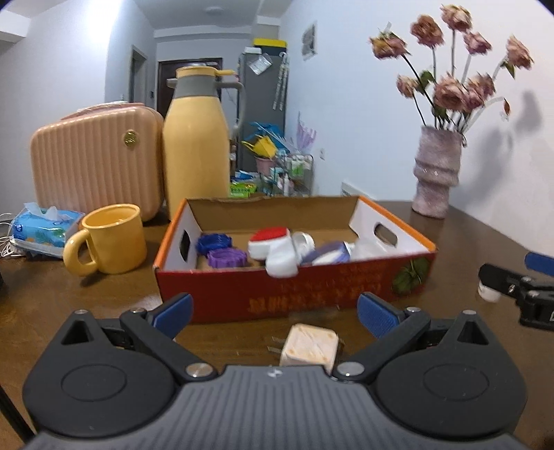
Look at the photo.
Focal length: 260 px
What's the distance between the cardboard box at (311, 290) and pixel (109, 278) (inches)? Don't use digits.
eleven inches

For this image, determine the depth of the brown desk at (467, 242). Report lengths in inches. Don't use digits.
eighteen inches

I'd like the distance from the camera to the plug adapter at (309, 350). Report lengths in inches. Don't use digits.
eight inches

